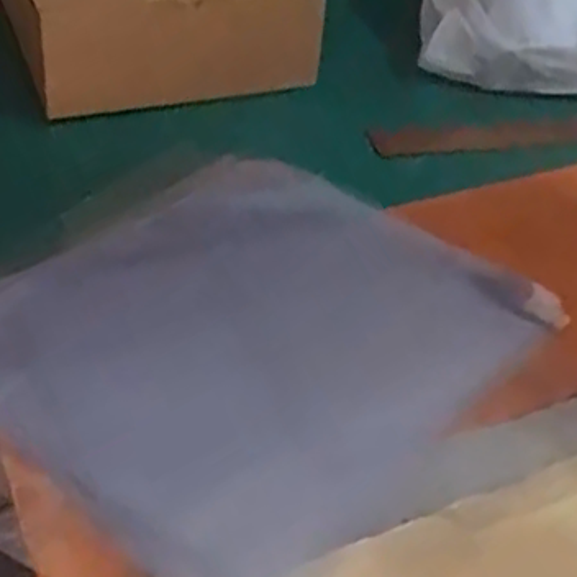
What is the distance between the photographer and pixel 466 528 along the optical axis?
1.604ft

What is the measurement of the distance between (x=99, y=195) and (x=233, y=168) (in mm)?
111

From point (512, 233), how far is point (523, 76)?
247 millimetres

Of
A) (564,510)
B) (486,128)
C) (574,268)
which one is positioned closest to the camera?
(564,510)

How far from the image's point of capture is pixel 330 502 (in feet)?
2.315

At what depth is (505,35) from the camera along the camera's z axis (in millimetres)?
887

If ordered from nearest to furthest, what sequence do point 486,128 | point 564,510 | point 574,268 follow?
point 564,510 → point 574,268 → point 486,128

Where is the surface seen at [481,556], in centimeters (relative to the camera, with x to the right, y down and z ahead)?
(9.6, 13.3, 47.7)

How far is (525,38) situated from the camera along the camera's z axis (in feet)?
2.893

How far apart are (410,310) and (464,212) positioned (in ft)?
0.338

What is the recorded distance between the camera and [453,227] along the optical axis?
0.721 meters

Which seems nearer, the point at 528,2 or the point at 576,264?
the point at 576,264

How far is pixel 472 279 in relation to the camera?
0.686 meters

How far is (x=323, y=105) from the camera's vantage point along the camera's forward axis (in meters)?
0.910

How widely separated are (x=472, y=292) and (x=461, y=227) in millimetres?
63

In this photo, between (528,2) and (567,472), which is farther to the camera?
(528,2)

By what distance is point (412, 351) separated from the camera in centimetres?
69.8

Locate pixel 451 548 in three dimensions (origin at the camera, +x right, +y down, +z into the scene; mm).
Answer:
(81, 128, 476)

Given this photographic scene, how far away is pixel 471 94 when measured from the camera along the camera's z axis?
3.010 feet

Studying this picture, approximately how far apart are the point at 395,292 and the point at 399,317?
0.060ft

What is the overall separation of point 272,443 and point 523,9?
47.5 centimetres

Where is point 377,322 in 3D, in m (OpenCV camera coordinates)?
(0.066, 0.024, 0.700)

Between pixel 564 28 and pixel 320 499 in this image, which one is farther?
pixel 564 28
